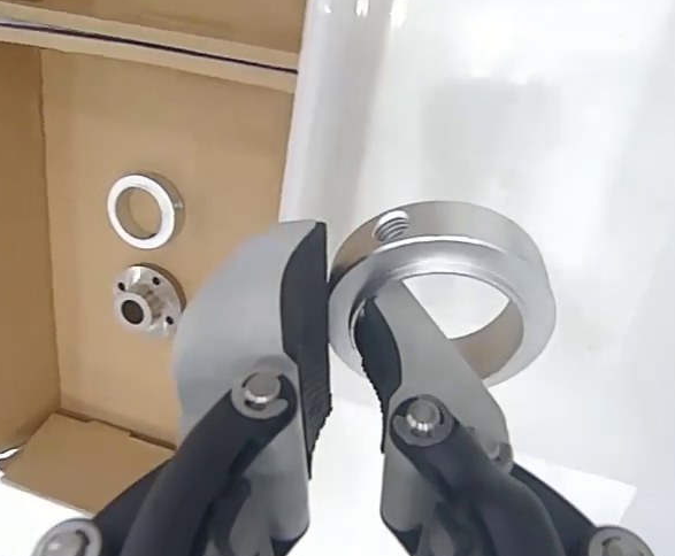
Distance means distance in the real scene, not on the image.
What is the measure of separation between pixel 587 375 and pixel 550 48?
18.9 cm

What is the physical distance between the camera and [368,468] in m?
0.399

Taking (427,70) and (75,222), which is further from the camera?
(75,222)

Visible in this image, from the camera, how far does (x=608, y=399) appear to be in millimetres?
331

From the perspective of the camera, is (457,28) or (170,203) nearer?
(457,28)

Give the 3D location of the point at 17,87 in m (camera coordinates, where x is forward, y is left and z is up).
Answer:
(0.350, 0.206, 0.123)

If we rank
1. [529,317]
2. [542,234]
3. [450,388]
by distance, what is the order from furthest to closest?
[542,234], [529,317], [450,388]

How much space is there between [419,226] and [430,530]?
6.1 centimetres

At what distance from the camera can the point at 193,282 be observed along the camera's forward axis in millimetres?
382

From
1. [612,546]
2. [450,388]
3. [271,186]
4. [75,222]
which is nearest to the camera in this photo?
[612,546]

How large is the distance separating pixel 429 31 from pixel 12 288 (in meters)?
0.333

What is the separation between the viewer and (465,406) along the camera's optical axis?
0.092 metres

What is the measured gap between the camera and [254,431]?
0.261 feet

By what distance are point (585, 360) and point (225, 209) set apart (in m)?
0.242

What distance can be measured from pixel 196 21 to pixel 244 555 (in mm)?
317

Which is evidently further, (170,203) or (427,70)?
(170,203)

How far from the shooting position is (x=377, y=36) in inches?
11.50

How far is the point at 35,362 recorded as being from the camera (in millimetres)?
429

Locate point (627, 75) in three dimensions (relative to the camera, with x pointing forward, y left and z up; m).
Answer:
(0.273, -0.147, 0.103)

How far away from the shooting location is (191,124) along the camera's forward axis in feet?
1.125

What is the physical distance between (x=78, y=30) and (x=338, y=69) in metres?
0.137

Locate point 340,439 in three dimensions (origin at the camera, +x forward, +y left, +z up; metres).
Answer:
(0.393, -0.003, -0.115)

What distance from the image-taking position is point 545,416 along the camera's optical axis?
13.66 inches
